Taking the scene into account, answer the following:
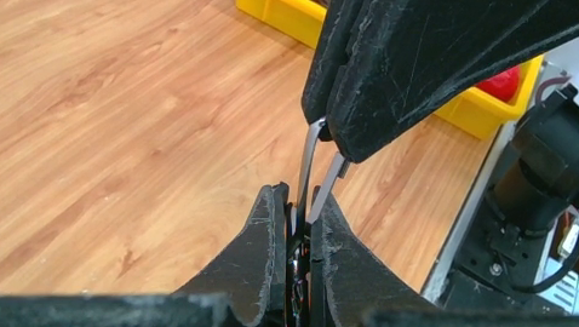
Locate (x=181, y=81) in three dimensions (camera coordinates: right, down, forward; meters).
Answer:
(-0.113, -0.086, 0.544)

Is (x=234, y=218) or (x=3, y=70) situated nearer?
(x=234, y=218)

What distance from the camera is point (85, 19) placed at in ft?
1.88

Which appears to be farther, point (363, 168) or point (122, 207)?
point (363, 168)

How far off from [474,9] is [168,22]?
1.811 ft

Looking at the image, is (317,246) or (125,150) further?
(125,150)

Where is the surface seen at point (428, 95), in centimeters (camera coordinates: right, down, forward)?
(2.8, -1.4, 10.3)

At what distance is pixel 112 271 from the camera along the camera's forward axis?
1.314 feet

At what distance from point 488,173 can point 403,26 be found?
498 millimetres

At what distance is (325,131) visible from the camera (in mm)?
106

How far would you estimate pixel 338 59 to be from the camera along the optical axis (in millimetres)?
101

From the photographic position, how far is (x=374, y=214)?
0.49 meters

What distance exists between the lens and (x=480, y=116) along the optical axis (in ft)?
1.84

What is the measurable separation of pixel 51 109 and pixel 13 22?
0.14 meters

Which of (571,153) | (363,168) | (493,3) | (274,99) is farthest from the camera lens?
(274,99)

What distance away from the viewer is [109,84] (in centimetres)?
52.0

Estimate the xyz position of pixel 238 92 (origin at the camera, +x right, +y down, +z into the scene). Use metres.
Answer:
(-0.054, -0.075, 0.552)

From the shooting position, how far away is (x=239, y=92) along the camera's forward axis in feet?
1.81

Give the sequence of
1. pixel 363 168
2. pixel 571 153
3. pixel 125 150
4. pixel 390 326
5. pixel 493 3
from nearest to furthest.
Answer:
pixel 390 326 → pixel 493 3 → pixel 571 153 → pixel 125 150 → pixel 363 168

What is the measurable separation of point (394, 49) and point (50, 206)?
0.40m

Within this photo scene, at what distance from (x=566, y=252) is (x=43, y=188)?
0.48m

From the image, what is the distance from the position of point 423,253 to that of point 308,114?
15.55 inches

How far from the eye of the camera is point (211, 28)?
2.005 feet
